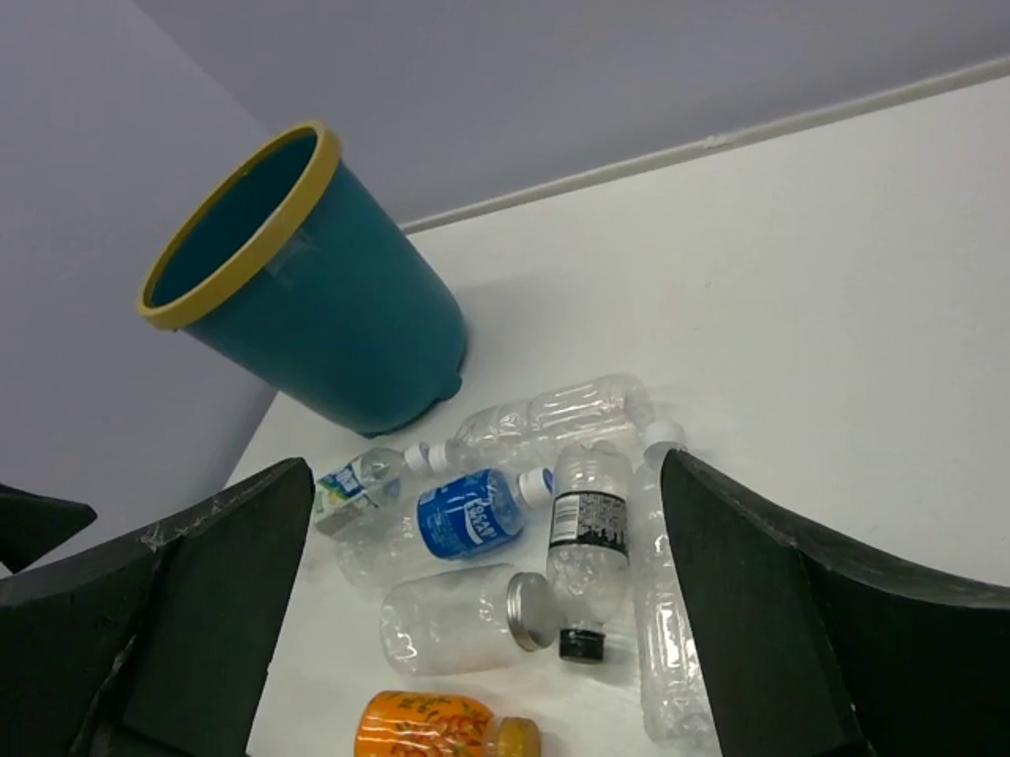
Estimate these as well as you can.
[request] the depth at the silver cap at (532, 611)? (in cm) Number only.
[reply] 42.7
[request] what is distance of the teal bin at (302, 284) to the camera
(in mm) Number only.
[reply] 535
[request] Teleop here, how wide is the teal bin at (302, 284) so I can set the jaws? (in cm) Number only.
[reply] 20.4
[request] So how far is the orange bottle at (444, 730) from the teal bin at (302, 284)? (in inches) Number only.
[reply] 14.3
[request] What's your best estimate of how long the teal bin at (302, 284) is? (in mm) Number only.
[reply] 327
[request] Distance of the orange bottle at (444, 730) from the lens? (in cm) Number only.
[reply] 40.3
